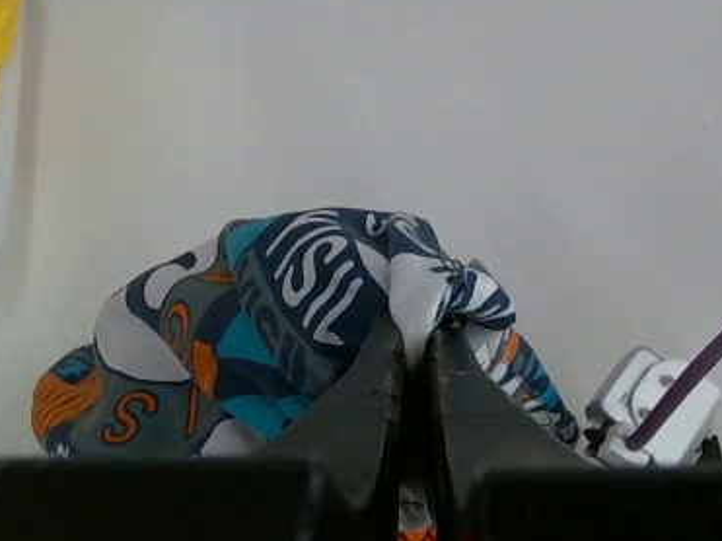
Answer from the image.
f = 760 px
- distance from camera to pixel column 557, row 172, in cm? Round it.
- roughly 68 centimeters
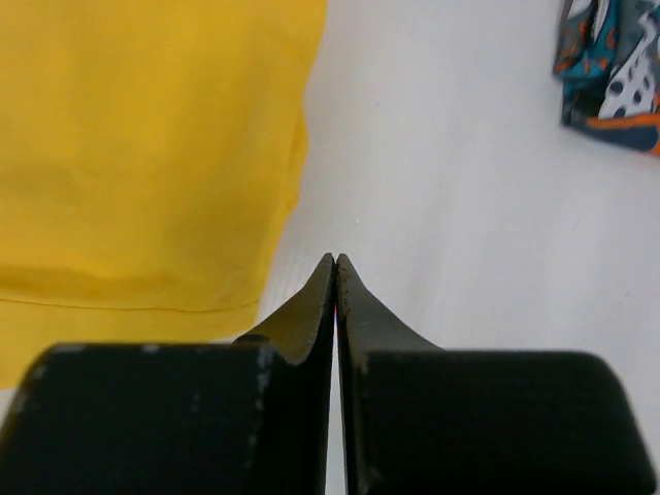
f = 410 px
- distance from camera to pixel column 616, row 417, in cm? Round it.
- roughly 4 centimeters
